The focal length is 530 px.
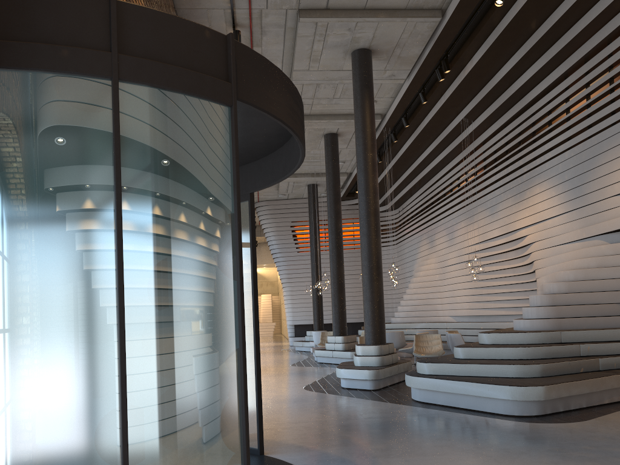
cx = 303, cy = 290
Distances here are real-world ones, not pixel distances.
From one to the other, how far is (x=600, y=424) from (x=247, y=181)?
4.42 metres

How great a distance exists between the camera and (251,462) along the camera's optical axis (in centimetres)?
466

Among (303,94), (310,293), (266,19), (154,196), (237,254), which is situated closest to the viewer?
(154,196)

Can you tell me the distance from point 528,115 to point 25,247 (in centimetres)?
1060

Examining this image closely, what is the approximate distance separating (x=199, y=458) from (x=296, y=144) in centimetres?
256

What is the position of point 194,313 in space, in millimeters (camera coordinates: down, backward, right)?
(114, -2579, -527)

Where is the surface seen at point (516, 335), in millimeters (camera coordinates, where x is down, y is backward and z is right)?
(634, -7539, 3007)

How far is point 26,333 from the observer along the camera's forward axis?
89.0 inches

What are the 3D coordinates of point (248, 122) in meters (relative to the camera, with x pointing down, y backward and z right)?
(-1.25, -3.96, -0.41)

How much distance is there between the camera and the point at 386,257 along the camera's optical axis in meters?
21.6

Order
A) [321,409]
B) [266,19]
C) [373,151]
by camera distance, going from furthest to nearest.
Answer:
[373,151], [266,19], [321,409]

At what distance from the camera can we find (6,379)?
2233mm

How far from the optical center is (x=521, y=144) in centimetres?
1110

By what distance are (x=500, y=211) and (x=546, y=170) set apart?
198cm

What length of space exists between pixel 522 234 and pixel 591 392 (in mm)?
5102

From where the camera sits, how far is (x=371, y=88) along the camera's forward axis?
31.4ft

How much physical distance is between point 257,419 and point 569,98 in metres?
8.11

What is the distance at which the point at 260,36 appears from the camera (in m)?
9.25

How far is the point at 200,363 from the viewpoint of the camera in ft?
8.47

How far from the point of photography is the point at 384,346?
9213mm

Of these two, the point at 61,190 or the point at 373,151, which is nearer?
the point at 61,190

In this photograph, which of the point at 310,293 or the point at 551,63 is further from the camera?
the point at 310,293

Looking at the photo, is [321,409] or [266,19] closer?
[321,409]
